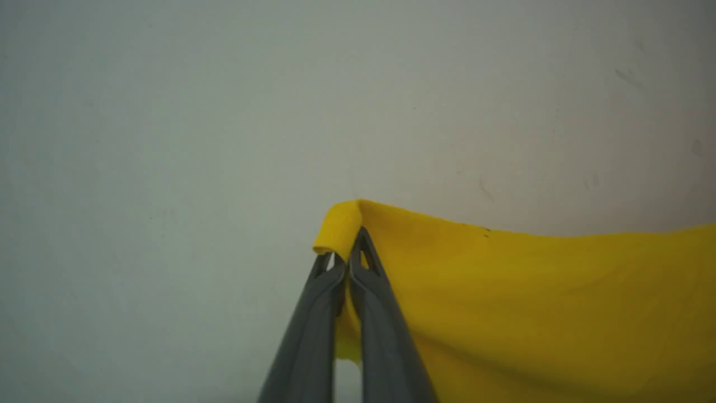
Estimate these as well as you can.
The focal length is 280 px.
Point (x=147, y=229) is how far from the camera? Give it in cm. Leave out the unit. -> 31.0
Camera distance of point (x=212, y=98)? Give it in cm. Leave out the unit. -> 25.8
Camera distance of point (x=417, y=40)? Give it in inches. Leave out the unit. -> 13.8
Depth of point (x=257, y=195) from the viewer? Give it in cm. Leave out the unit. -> 28.3
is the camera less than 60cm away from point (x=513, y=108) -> Yes
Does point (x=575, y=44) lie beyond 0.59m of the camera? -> No
